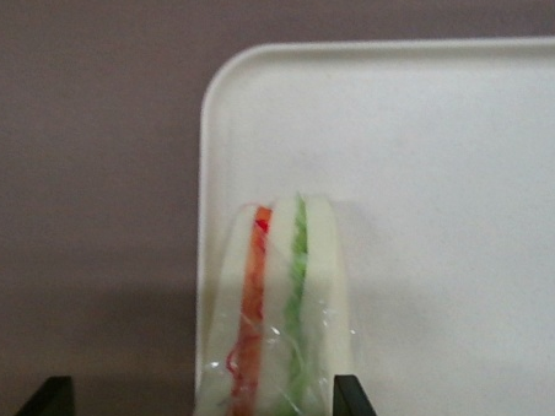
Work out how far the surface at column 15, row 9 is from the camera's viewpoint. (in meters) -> 0.258m
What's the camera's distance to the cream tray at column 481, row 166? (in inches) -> 8.6in
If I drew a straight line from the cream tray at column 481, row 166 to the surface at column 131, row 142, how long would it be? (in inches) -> 6.8in
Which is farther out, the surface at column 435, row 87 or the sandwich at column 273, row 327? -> the surface at column 435, row 87
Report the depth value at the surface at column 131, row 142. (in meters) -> 0.249m
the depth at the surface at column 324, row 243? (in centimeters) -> 20.2cm
